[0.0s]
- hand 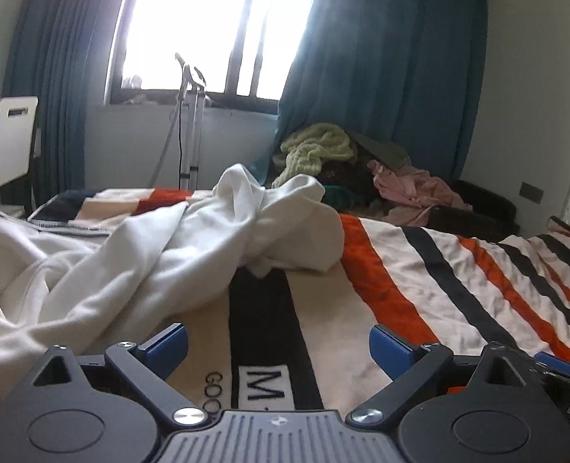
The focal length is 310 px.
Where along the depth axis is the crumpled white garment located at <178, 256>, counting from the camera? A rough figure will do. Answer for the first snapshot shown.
0.3 m
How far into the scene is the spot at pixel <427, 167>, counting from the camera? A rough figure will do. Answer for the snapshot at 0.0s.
1.9 m
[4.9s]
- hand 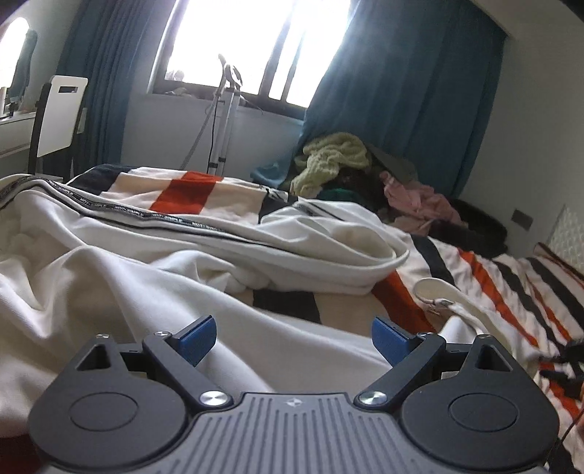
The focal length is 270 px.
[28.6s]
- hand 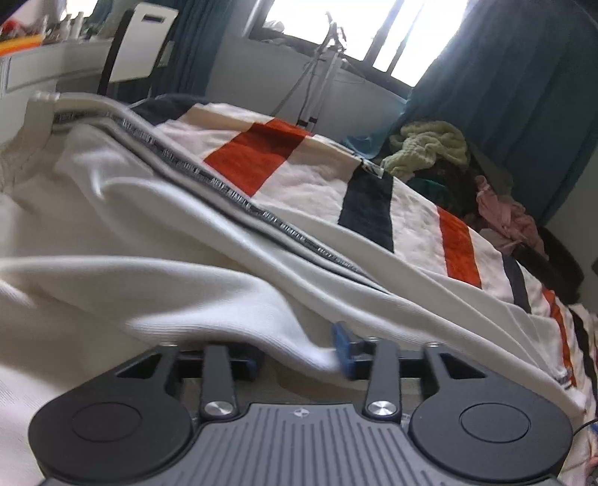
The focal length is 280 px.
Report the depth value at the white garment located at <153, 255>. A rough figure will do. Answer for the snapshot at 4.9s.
0.3 m
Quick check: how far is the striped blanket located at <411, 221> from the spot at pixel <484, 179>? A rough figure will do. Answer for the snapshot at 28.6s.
1.0 m
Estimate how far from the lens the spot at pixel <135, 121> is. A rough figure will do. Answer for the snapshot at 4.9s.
1.4 m
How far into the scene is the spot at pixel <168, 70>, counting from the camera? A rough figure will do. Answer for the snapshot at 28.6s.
1.2 m
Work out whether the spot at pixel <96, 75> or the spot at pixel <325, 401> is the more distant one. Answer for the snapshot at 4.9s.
The spot at pixel <96, 75>
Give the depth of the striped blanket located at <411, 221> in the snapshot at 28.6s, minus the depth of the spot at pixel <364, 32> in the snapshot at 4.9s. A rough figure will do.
-0.8 m
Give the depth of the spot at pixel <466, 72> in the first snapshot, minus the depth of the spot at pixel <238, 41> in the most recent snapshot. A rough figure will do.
0.4 m
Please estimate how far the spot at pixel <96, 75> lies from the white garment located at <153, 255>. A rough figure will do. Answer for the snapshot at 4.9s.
1.7 m
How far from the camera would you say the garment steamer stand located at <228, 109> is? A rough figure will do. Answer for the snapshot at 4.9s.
1.4 m
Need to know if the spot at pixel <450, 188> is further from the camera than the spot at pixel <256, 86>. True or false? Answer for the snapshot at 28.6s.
False
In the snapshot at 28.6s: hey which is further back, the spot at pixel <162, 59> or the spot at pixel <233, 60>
The spot at pixel <233, 60>
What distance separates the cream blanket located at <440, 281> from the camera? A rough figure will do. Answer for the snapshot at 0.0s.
0.6 m
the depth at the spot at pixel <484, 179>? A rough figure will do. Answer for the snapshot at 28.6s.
1.2 m
